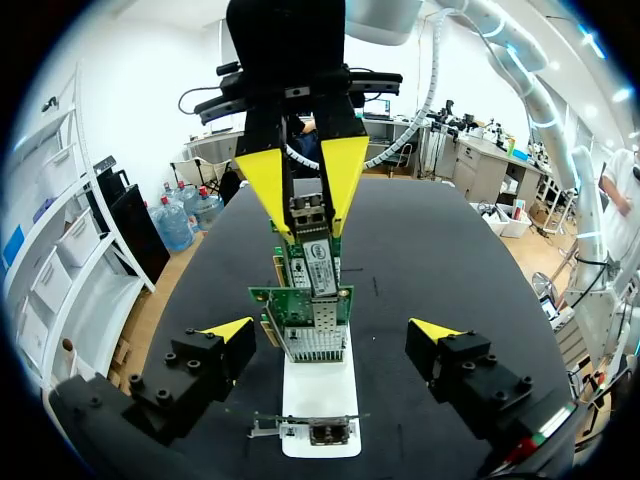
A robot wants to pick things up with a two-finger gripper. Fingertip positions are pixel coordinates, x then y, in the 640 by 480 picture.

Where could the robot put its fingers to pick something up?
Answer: [[264, 250], [379, 263]]

